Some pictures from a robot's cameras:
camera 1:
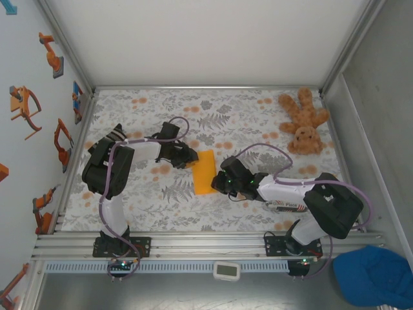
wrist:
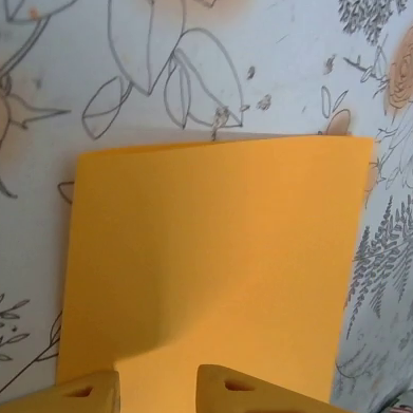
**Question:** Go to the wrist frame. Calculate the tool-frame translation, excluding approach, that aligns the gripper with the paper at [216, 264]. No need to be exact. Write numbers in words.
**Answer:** right: one centimetre, then up: two centimetres

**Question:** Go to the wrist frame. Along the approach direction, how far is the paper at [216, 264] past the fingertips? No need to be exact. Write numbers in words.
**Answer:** two centimetres

